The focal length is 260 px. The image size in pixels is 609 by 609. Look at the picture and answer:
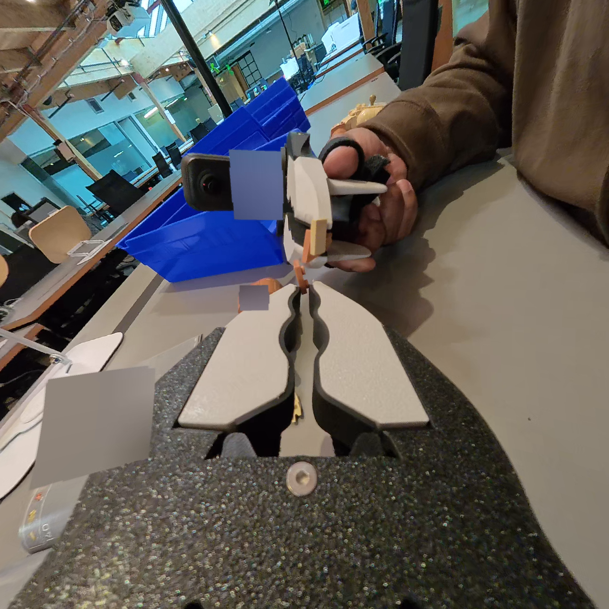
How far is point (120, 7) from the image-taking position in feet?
12.768

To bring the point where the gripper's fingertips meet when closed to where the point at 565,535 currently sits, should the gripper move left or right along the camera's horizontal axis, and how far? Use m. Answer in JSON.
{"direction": "right", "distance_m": 0.106}

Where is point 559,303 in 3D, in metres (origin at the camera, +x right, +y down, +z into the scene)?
(0.161, -0.001, 0.162)

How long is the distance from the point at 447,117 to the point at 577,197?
13.5 cm

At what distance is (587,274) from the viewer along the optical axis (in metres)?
0.166

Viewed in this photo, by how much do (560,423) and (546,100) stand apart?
24.2 centimetres

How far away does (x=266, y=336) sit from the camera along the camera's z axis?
0.091 meters

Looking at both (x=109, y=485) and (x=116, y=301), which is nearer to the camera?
(x=109, y=485)

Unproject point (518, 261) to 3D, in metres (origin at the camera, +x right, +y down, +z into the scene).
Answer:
(0.163, -0.032, 0.194)

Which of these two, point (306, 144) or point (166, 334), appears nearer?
point (306, 144)

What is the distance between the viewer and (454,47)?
0.906 ft

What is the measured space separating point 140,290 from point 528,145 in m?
0.636

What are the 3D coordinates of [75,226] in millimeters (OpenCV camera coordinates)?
(-1498, -508, 1673)

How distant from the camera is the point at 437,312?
0.196 metres

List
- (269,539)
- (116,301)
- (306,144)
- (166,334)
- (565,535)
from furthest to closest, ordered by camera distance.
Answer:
(116,301), (166,334), (306,144), (565,535), (269,539)

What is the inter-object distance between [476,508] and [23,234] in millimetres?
3713

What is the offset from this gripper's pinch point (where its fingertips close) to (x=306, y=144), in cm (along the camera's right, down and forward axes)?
(0.2, -9.4, 2.1)

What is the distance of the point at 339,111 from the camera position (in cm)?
105.1

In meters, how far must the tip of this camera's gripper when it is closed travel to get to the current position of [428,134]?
0.226

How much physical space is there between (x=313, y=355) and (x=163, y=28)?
7.695 metres

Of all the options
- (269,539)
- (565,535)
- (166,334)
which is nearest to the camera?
(269,539)

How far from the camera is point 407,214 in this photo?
21.3 centimetres

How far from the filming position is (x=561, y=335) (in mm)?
150

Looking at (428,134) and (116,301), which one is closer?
(428,134)

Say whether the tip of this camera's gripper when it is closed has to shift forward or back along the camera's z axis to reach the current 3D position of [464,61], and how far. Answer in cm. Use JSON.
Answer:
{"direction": "forward", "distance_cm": 10.0}

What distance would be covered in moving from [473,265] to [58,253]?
216.7 centimetres

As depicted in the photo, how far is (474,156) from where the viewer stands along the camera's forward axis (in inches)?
11.20
